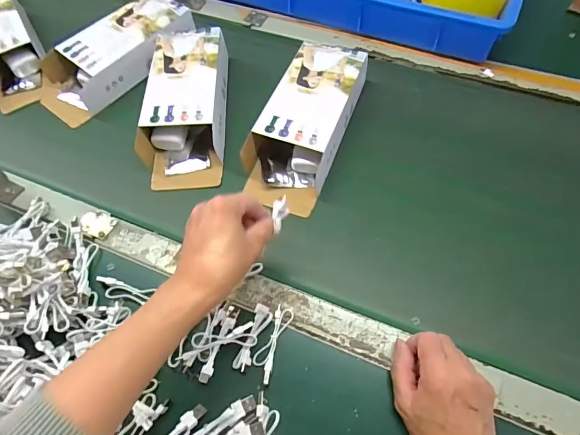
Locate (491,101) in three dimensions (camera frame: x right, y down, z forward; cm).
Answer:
(29.0, -16.7, 57.5)

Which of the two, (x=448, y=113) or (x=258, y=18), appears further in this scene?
(x=258, y=18)

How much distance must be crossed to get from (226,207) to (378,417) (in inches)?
9.50

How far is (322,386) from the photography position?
387mm

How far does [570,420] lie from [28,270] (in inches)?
21.01

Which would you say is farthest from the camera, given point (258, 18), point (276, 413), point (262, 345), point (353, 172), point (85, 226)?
point (258, 18)

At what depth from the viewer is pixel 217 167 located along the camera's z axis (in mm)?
535

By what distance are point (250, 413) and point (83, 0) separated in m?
0.90

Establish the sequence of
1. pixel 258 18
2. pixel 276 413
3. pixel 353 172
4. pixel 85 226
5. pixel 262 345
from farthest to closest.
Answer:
pixel 258 18
pixel 353 172
pixel 85 226
pixel 262 345
pixel 276 413

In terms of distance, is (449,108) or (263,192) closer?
(263,192)

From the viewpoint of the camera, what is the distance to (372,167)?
1.871ft

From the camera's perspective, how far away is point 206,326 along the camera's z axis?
414mm

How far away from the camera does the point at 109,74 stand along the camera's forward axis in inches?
23.12

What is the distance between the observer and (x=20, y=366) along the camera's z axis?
379mm

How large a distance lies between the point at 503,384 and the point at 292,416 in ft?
0.67

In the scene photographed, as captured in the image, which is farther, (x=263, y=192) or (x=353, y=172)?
(x=353, y=172)

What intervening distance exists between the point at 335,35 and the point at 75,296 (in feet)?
1.79

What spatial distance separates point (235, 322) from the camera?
417mm

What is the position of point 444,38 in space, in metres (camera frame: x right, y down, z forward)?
(0.229, -0.265, 0.590)

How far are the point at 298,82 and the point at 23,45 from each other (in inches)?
17.16

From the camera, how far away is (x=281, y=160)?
54.0cm

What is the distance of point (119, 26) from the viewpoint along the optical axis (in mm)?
614

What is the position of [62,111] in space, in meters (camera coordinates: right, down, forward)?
(-0.342, -0.159, 0.598)
